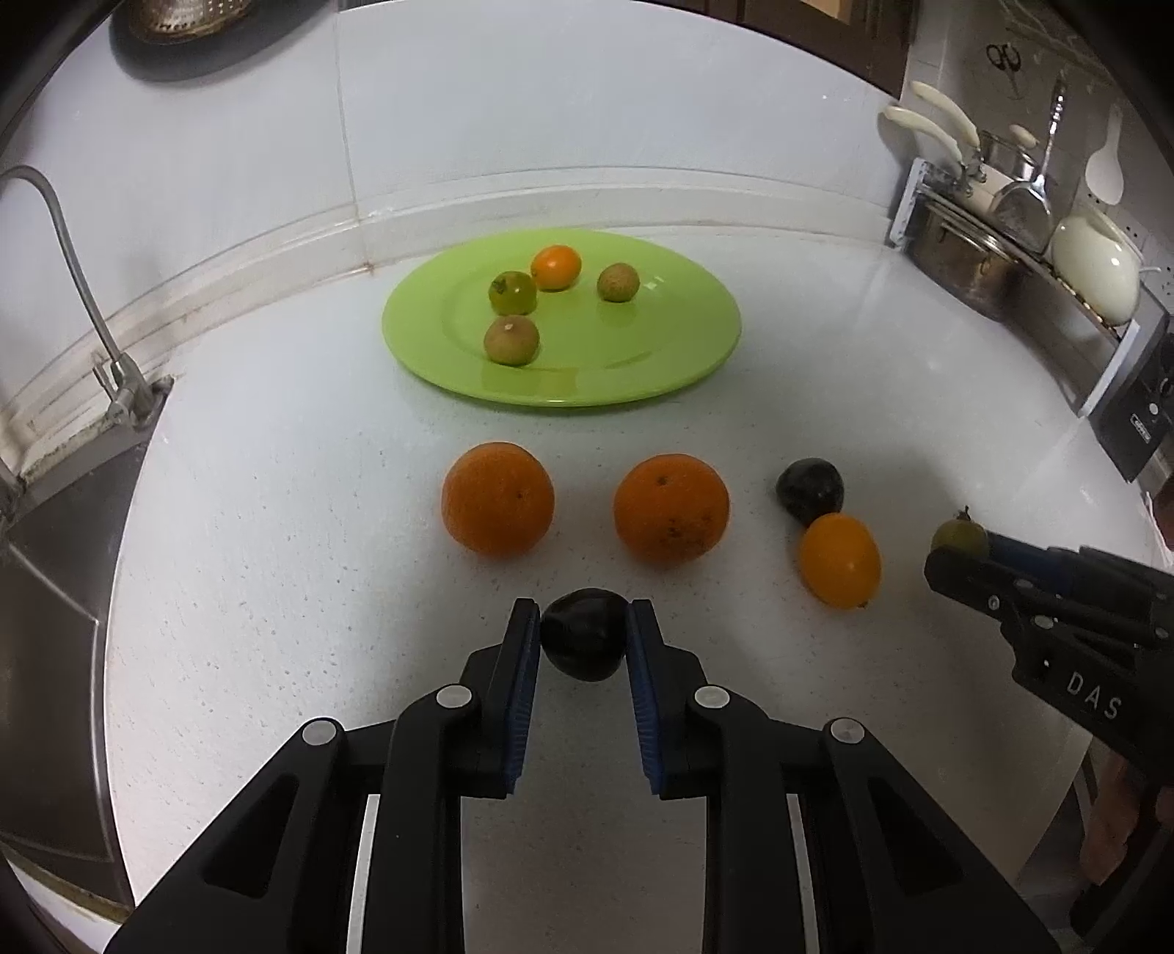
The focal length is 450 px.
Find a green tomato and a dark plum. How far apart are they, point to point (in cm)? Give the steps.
Green tomato: pixel (513, 293), depth ≈ 23.8 cm
Dark plum: pixel (582, 635), depth ≈ 11.1 cm
Offset across the image ≈ 15.8 cm
Depth offset = 23.8 - 11.1 = 12.7 cm
Straight-line distance = √(offset across the image² + depth offset²) = √(15.8² + 12.7²) = 20.3 cm
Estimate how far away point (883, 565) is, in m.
0.165
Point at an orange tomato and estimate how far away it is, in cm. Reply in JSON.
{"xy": [557, 267], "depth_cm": 25.9}
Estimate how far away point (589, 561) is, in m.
0.163
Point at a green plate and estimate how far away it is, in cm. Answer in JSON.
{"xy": [660, 366], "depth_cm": 21.4}
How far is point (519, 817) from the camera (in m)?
0.108
